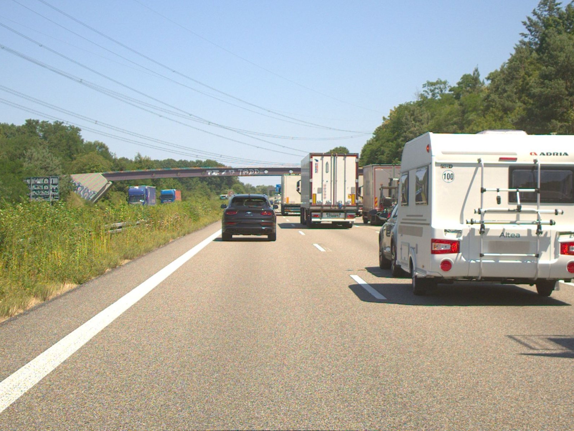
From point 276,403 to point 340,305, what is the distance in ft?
28.2

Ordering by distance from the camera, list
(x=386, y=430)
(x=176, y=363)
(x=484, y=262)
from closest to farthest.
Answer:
(x=386, y=430) → (x=176, y=363) → (x=484, y=262)

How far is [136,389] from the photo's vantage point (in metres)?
9.90

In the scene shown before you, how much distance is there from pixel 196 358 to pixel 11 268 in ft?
27.1

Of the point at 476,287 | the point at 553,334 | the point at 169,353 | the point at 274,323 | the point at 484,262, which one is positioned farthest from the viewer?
the point at 476,287

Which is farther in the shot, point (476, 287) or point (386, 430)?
point (476, 287)

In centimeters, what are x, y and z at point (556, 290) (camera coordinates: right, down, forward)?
(406, 111, 1855)

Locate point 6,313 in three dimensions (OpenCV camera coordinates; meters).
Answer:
(-3.44, 1.19, 15.01)

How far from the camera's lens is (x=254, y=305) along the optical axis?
17.7m

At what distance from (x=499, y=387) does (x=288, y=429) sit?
2613 mm

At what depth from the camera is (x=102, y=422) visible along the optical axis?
837 centimetres

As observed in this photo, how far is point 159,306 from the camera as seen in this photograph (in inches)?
685

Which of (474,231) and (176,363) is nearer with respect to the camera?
(176,363)

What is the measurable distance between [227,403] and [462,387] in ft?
6.73

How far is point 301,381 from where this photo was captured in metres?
10.4

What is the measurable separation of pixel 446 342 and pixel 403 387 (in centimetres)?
330

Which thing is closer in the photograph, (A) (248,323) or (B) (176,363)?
(B) (176,363)

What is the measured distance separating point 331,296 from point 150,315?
4148 mm

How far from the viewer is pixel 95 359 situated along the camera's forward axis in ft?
38.1

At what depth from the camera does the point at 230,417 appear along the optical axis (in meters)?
8.52

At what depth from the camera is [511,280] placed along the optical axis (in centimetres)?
1633

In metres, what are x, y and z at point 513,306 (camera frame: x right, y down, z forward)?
(3.27, 1.30, 17.82)

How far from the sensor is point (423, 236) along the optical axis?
65.3 ft
